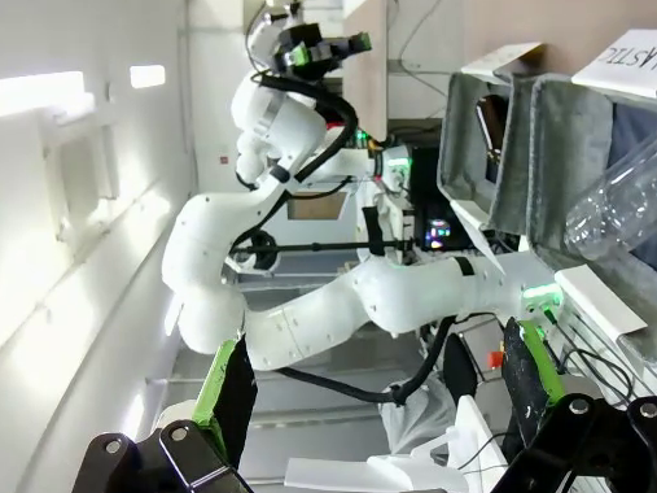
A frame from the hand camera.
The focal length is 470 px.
How much distance separates the camera from the surface at column 30, row 356 (meters)? Leave out the unit. 2.0
distance camera the surface at column 101, row 138
I need it in meters. Leave out the unit. 3.0
For this photo, is the surface at column 220, row 60 or the surface at column 285, row 109 closer to the camera? surface at column 285, row 109
Roughly how far is the surface at column 5, row 171 from the surface at column 220, row 60 in the actual scene (meters)? Leave out the unit. 3.8
Which is closest to the camera between the surface at column 5, row 171 and the surface at column 276, row 44? surface at column 276, row 44
dist the surface at column 101, row 138 to the surface at column 217, row 308 (meters)? Leave out the unit. 2.8
